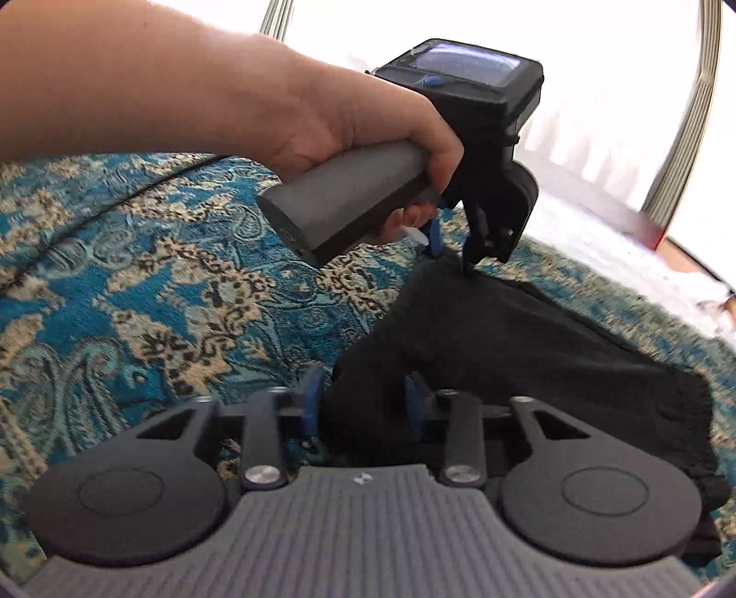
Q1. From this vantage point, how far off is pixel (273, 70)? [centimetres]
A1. Around 10.3 cm.

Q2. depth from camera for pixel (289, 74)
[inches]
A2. Maybe 4.2 in.

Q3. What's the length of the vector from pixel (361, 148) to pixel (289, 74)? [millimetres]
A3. Straight line: 44 mm.

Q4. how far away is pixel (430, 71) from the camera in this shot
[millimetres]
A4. Close to 146 mm.

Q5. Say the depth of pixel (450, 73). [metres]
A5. 0.142 m from the camera.

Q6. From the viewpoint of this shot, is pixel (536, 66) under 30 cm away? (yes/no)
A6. yes

